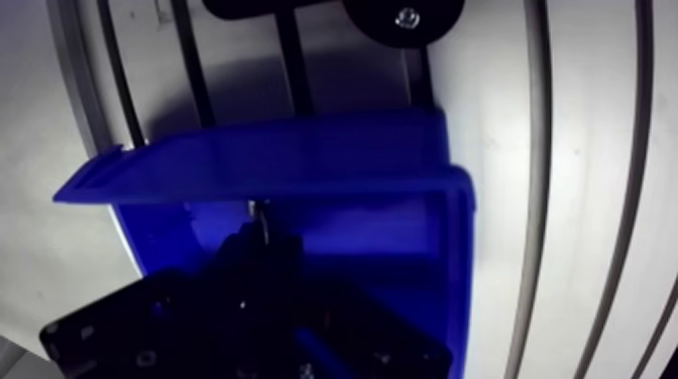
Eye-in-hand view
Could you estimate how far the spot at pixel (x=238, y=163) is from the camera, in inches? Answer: 4.6 in.
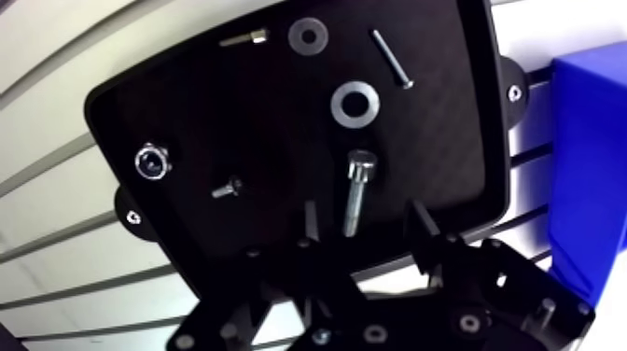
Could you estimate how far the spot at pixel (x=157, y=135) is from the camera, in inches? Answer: 6.8 in.
